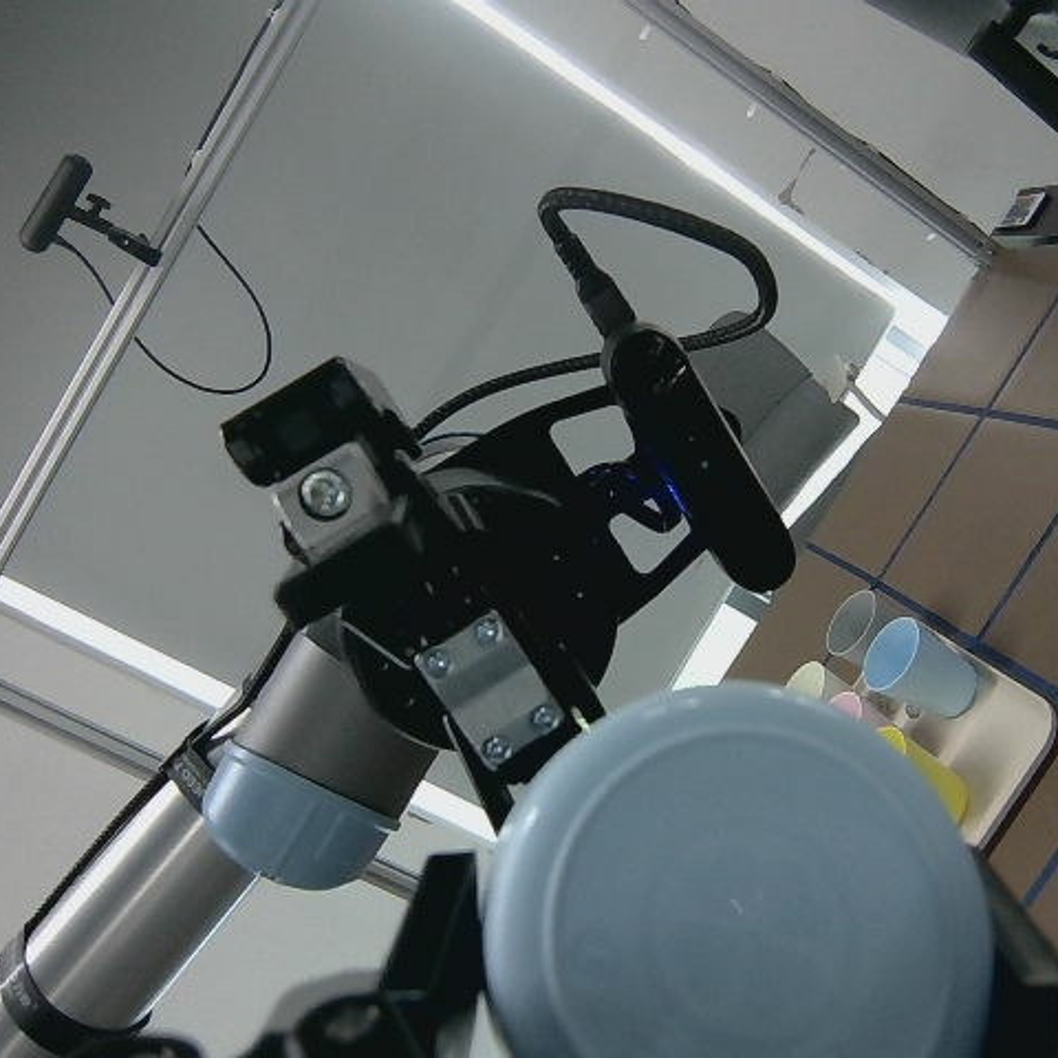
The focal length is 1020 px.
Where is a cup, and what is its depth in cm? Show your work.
Position in the image: (913, 666)
Edges: (871, 643), (973, 695)
Span in the image = √((973 − 871)² + (695 − 643)²) = 114 px
Actual span ≈ 10.4 cm
Distance from the camera = focal length × actual span / span in the image = 1020 × 10.4 / 114 = 93.1 cm
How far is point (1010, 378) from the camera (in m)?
1.21
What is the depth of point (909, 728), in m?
1.02
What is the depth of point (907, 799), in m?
0.13
